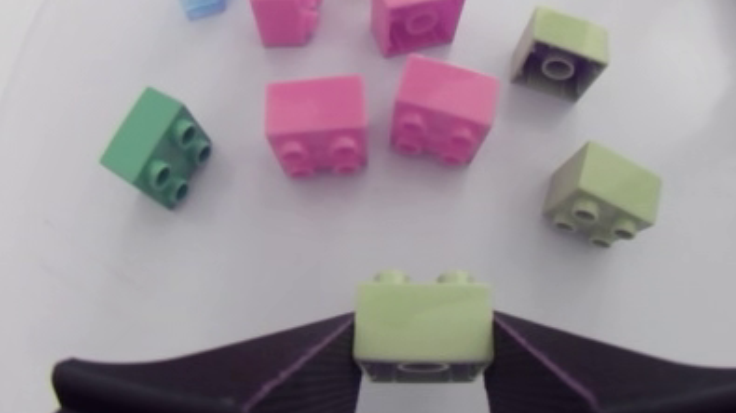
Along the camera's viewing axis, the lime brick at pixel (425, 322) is 9.6 centimeters out.
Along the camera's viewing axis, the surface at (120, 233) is 14.6 centimeters out.
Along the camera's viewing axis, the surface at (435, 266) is 14.3 centimeters out.
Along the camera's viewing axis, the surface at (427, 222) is 14.8 centimeters out.
